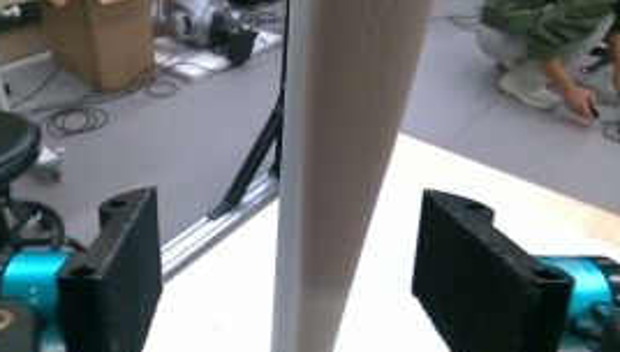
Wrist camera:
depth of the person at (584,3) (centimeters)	217
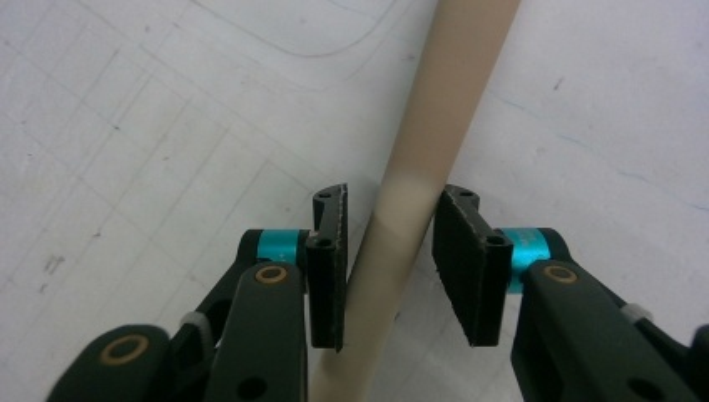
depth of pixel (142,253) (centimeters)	13
